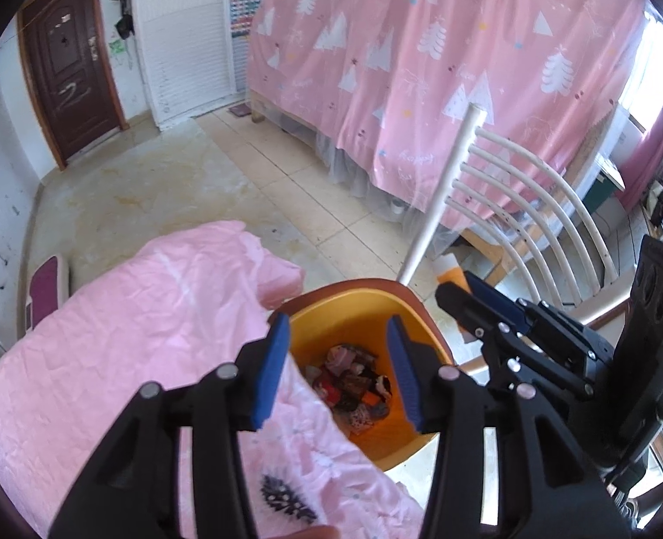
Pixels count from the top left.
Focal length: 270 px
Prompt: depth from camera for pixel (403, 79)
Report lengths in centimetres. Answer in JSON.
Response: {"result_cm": 84.0}

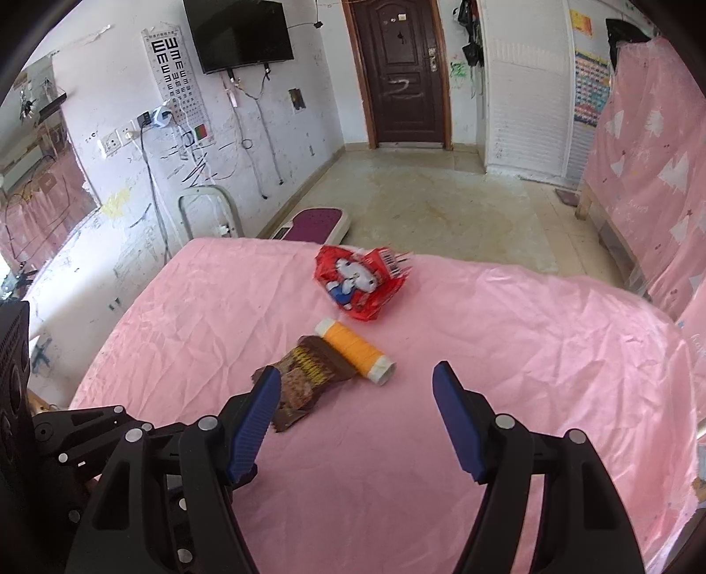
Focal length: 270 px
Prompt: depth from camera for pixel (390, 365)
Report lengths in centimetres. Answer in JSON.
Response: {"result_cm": 14.9}

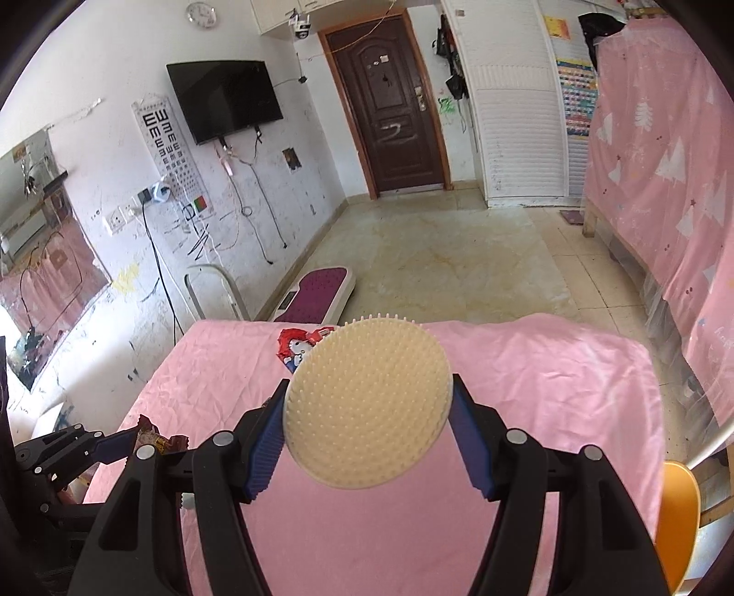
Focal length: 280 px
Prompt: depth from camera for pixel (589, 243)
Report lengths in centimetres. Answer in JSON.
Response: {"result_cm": 143.3}

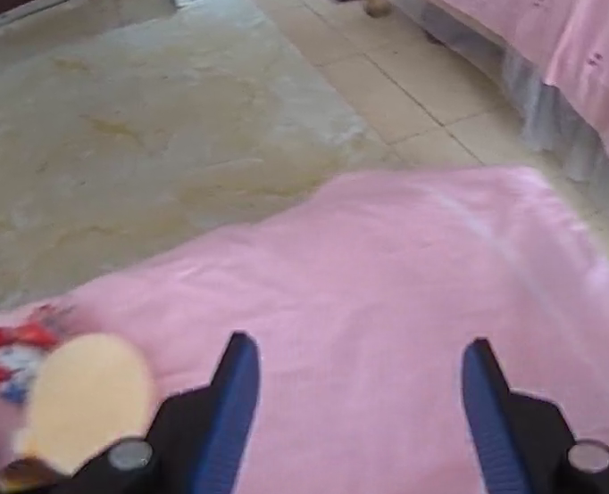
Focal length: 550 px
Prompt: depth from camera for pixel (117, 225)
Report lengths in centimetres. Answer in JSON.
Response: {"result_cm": 142.1}

